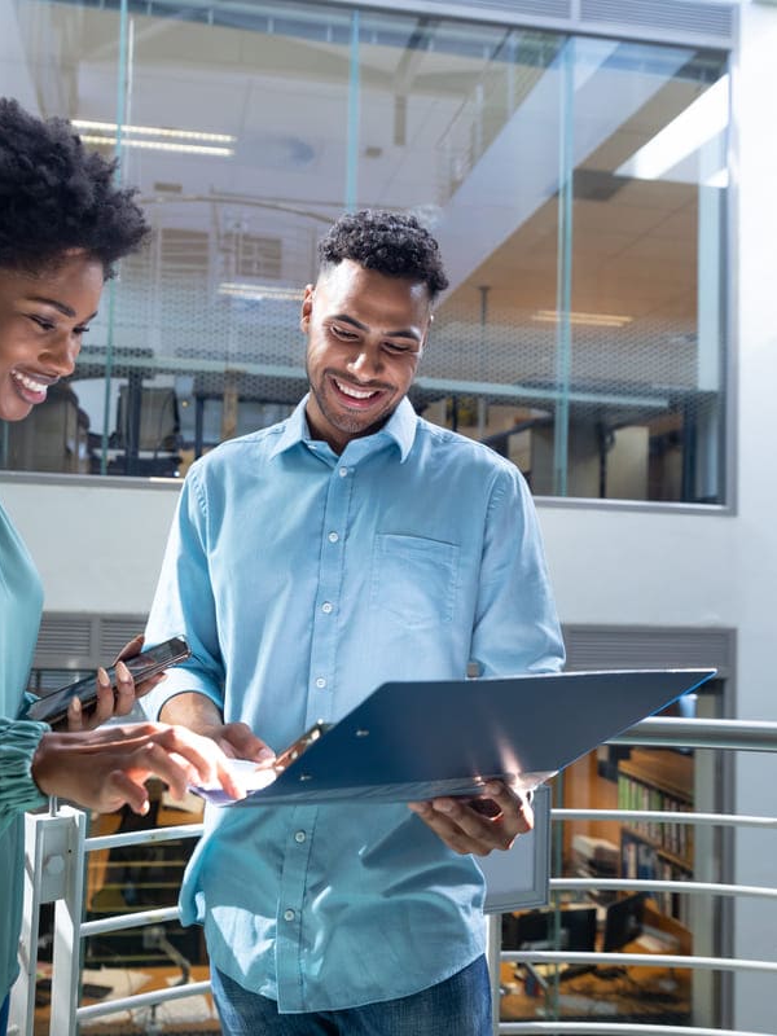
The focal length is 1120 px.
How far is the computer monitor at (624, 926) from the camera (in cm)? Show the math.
Edges: (626, 896), (621, 951)
Physical size ≈ 31.6 cm
Apparent size = √((626 - 621)² + (951 - 896)²) = 55 px
Depth = focal length · physical size / apparent size = 1120 · 31.6 / 55 = 643.5 cm
